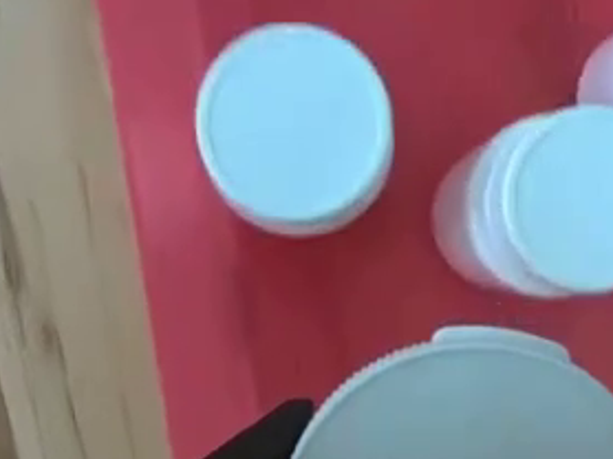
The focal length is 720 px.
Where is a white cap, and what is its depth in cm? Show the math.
Position in the image: (294, 129)
Opposite edges: (197, 130), (391, 130)
Size in pixels = 391 − 197 = 194 px
Actual size ≈ 3.5 cm
Depth = focal length × actual size / size in pixels = 720 × 3.5 / 194 = 13.0 cm
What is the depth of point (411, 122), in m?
0.202
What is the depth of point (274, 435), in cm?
9.4
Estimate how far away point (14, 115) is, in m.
0.190
